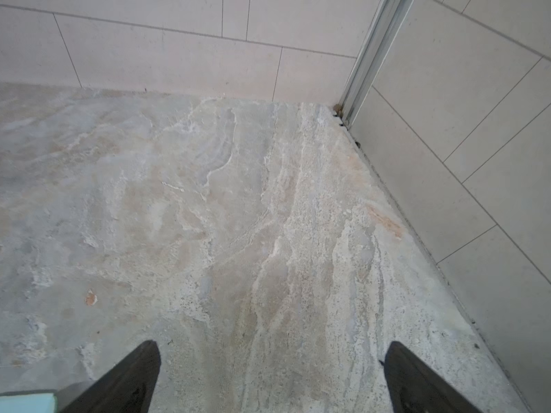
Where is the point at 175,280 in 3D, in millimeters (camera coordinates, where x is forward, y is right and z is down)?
(199, -89, 62)

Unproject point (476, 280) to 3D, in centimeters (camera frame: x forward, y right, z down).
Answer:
(28.9, 24.5, 8.6)

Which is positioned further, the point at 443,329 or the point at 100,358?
the point at 443,329

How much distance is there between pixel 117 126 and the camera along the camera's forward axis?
0.305 meters

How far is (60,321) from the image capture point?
0.161 meters

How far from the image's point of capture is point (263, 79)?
428 mm

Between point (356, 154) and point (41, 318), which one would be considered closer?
point (41, 318)

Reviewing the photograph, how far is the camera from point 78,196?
229 millimetres

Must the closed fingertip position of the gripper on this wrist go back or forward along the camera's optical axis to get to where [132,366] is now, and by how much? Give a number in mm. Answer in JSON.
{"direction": "back", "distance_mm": 17}

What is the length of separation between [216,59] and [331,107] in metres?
0.238

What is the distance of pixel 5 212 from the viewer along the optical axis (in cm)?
20.2

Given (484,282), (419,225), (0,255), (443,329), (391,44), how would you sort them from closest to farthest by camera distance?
(0,255) < (443,329) < (484,282) < (419,225) < (391,44)

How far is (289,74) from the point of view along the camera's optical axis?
43.3 cm

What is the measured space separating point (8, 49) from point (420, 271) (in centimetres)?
58.7

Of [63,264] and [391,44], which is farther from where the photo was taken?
[391,44]

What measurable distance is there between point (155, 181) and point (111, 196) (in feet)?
0.148

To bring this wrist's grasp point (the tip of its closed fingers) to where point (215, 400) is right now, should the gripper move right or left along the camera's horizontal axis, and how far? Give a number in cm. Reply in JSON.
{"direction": "left", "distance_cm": 3.7}

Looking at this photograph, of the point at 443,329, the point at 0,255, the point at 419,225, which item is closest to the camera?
the point at 0,255

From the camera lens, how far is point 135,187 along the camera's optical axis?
0.250 meters

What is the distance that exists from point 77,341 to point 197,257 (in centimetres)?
10.2

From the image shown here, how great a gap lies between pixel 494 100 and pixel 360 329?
282mm

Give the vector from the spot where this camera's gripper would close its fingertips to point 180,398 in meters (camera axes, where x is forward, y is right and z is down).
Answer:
(0.059, -0.061, 0.068)

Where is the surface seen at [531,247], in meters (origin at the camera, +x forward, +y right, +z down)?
(0.246, 0.261, 0.040)

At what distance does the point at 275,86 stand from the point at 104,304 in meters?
0.407

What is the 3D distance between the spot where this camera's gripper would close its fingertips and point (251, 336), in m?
0.105

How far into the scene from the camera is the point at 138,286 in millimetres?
189

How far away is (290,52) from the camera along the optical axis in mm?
410
